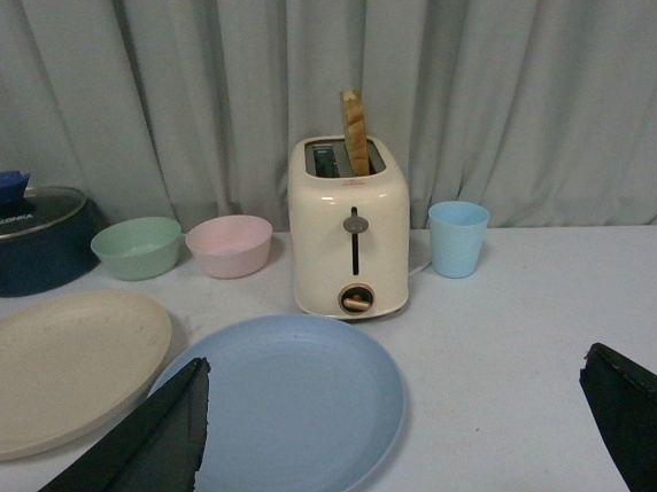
How much distance separates the camera from the spot at pixel <191, 457>?
about 89mm
Depth reading at the spot at pixel <383, 234>?
about 471mm
The spot at pixel <217, 335> vs the spot at pixel <461, 100>, which is nearer the lens?
the spot at pixel <217, 335>
Could you estimate how far the spot at pixel <411, 360> is from the camera?
about 471mm
Estimate how far from the lens the spot at pixel <91, 348> is.
about 499mm
how far between the spot at pixel <260, 34> and the spot at pixel <383, 234>
about 292mm
